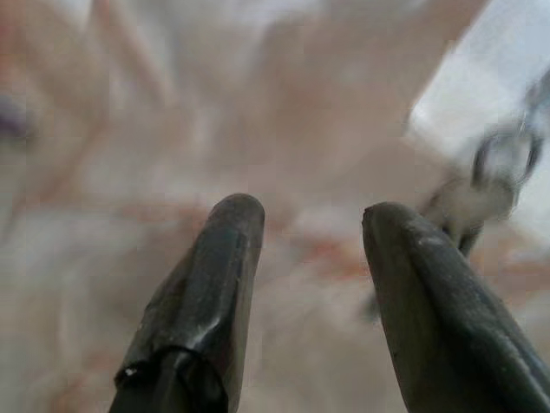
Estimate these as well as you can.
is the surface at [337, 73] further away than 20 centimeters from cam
nope
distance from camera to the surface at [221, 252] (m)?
0.064 meters
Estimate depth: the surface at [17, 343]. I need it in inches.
6.5 inches
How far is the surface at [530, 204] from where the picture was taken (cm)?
14.5 centimeters
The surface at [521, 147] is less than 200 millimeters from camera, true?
yep
